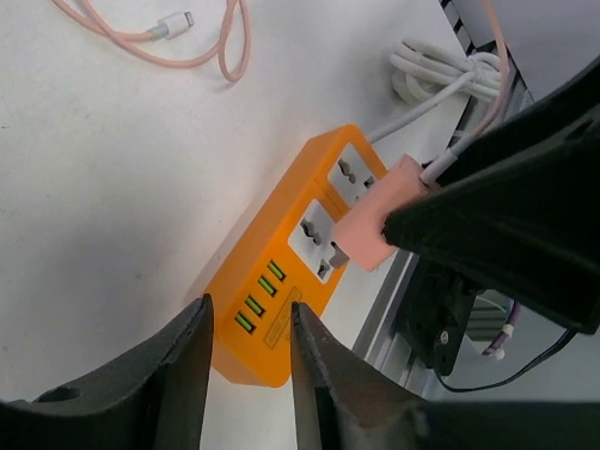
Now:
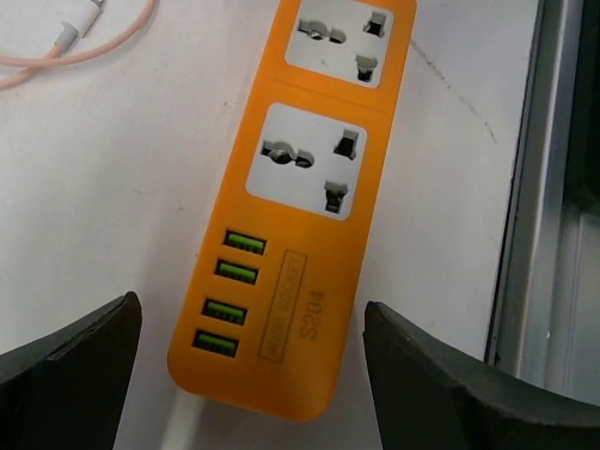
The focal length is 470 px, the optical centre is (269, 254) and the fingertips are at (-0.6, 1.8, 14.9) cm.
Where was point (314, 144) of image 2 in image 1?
[324, 234]
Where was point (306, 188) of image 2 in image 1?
[313, 256]
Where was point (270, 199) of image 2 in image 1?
[296, 253]
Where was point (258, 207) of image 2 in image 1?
[289, 255]
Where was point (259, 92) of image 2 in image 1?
[310, 188]
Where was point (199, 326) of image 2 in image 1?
[240, 309]
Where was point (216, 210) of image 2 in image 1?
[270, 246]
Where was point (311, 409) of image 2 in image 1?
[278, 382]
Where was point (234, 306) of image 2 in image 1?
[259, 306]
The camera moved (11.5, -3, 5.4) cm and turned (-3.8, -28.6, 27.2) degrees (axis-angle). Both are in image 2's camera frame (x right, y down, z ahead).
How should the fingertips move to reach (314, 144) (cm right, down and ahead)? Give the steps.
Match in image 1: (324, 234)
Lens distortion: small
With the camera's turn undone = (324, 234) rotated by (3.8, 28.6, -27.2) degrees = (563, 105)
Shift in x = 563 - 314 = 249 px
Pixels from centre = 563 - 269 = 294 px
Depth = (focal length * move right - pixels from centre * move ahead) / shift = (470 * 11.5 - 294 * 5.4) / 249 = (5405 - 1587.6) / 249 = 3817.4 / 249 = 15.3 cm
Right of the camera = (x - centre x) * depth / focal length = (314 - 269) * 15.3 / 470 = 1.5 cm
Down from the camera = (y - centre y) * depth / focal length = (144 - 254) * 15.3 / 470 = -3.6 cm
Offset = (right, down, depth) - fingertips = (1.5, -3.6, 15.3) - (-0.6, 1.8, 14.9) = (2.1, -5.4, 0.4) cm
If I closed now, would that point be between the fingertips? no
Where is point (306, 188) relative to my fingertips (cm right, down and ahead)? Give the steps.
Match in image 1: (313, 256)
Lens distortion: small
With the camera's turn undone = (313, 256) rotated by (3.8, 28.6, -27.2) degrees = (562, 135)
Shift in x = 562 - 306 = 256 px
Pixels from centre = 562 - 269 = 293 px
Depth = (focal length * move right - pixels from centre * move ahead) / shift = (470 * 11.5 - 293 * 5.4) / 256 = (5405 - 1582.2) / 256 = 3822.8 / 256 = 14.9 cm
Right of the camera = (x - centre x) * depth / focal length = (306 - 269) * 14.9 / 470 = 1.2 cm
Down from the camera = (y - centre y) * depth / focal length = (188 - 254) * 14.9 / 470 = -2.1 cm
Offset = (right, down, depth) - fingertips = (1.2, -2.1, 14.9) - (-0.6, 1.8, 14.9) = (1.8, -3.9, 0.0) cm
If I closed now, would that point be between the fingertips? no
